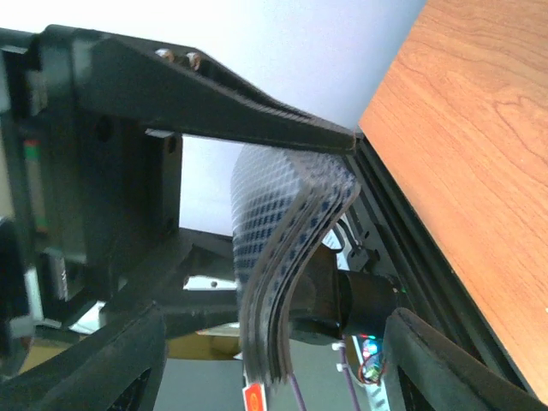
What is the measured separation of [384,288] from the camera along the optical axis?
1.050 ft

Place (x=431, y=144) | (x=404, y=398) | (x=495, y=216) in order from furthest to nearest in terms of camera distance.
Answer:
(x=431, y=144) > (x=495, y=216) > (x=404, y=398)

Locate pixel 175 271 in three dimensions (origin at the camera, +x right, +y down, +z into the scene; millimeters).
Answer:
(-41, 28, 139)

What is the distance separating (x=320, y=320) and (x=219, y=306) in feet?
0.553

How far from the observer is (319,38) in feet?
1.506

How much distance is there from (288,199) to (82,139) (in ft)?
0.200

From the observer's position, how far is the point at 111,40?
0.272 ft

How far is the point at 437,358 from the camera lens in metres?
0.065

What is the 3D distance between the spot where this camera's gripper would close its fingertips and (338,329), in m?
0.216

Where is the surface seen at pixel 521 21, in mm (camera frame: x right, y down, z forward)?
(202, -150, 272)

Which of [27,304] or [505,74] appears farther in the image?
[505,74]

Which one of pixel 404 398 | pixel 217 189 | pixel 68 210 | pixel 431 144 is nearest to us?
pixel 404 398

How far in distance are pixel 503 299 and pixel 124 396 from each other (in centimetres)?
25.6

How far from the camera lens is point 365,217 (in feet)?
1.389

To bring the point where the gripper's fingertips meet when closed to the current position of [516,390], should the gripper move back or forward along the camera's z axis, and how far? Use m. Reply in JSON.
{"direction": "back", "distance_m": 0.041}

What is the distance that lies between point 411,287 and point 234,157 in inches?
14.06

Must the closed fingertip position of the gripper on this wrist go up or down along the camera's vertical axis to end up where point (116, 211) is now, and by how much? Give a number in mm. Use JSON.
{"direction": "up", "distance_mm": 32}

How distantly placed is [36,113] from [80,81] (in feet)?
0.075

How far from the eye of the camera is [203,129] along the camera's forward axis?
0.308 ft

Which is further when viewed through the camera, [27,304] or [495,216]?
[495,216]

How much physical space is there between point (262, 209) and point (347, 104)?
0.478 meters

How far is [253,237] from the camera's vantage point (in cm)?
8.9

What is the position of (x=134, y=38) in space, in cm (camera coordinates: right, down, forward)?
(-3.9, -4.7, 9.3)

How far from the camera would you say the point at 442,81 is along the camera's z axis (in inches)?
13.60

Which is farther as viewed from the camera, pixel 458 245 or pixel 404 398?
pixel 458 245

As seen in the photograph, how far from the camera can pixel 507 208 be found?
250mm

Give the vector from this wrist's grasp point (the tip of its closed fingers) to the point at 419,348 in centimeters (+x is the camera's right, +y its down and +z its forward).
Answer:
(3.0, -0.3, -2.4)
